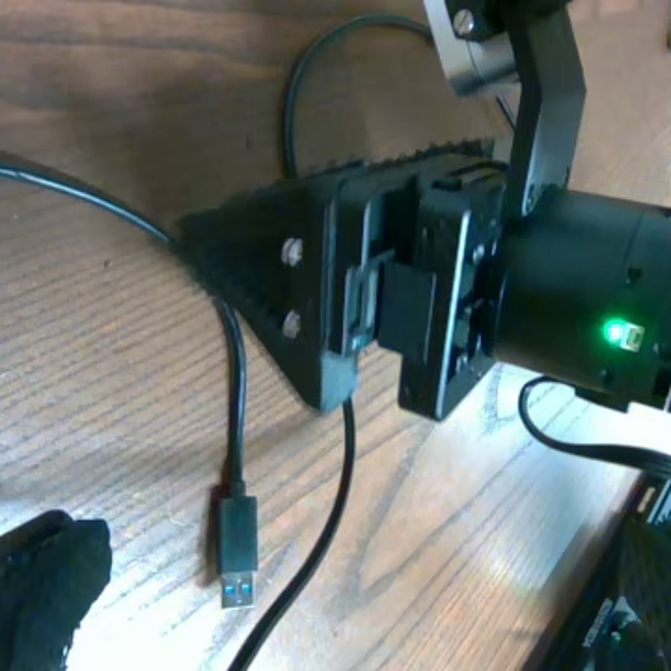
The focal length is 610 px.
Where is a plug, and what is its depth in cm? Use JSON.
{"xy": [239, 506], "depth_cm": 22.6}
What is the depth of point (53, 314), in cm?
18.8
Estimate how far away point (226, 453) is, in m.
0.23
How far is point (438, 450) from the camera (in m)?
0.33
